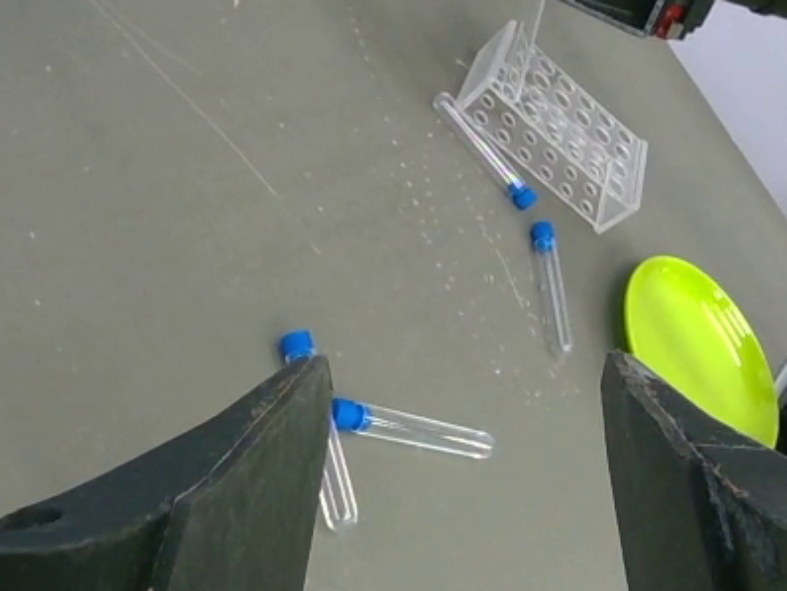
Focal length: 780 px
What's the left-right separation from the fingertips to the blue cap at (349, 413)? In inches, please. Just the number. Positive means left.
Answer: 1.9
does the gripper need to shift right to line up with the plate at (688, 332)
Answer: Yes
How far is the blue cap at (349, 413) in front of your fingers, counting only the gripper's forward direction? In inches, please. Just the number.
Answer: 3.4
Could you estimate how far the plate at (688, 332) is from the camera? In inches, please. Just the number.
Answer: 21.0
